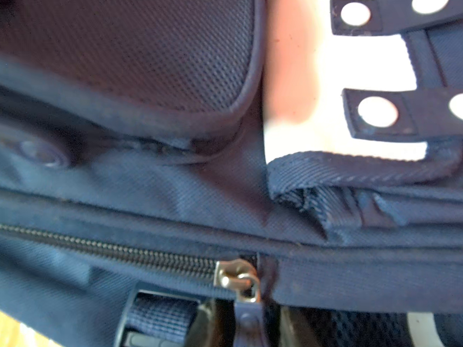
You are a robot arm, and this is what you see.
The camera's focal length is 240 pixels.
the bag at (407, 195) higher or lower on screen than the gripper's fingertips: higher
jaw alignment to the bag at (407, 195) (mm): right by 57 / up by 41
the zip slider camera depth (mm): 77
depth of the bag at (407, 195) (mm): 84
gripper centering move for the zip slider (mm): left by 4 / up by 23
